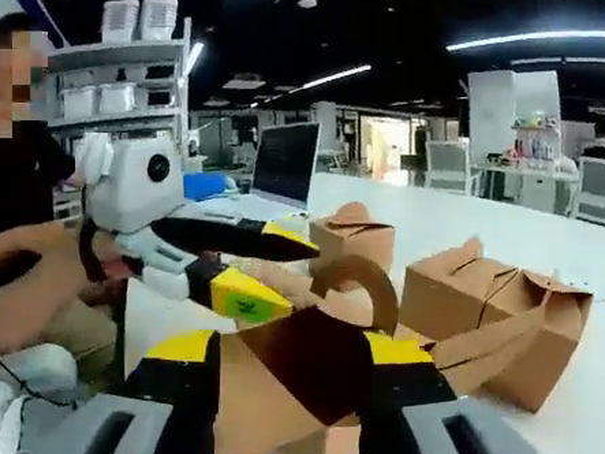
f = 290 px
further back: the spot at x=369, y=167 or the spot at x=272, y=233: spot at x=369, y=167
the spot at x=202, y=286/the spot at x=104, y=88 closer to camera: spot at x=202, y=286
the spot at x=257, y=114 depth (inches): 219.8
the spot at x=112, y=209 or the spot at x=321, y=256 nearer camera: spot at x=112, y=209
measured distance the spot at x=104, y=88 to the spot at x=321, y=256 (inches): 85.8
